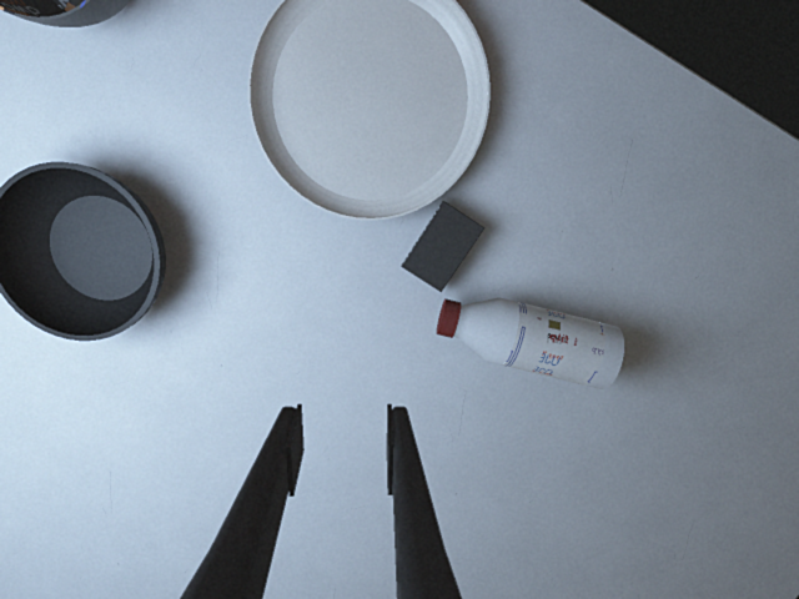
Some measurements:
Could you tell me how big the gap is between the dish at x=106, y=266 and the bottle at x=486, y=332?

0.224 m

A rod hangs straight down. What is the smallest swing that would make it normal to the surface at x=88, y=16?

81°

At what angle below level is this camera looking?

77°

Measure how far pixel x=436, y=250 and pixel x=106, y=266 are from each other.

0.285 m

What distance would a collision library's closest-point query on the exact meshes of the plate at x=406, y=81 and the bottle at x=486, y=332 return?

0.074 m

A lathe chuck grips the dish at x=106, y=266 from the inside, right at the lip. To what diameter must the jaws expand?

0.133 m

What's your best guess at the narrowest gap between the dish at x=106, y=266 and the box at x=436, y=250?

0.189 m

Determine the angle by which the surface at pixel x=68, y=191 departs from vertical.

47°

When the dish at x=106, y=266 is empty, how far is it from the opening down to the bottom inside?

0.037 m

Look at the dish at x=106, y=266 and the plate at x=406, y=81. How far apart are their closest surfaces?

0.101 m

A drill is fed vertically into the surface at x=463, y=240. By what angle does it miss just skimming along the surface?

90°

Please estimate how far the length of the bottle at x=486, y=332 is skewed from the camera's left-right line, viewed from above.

14°

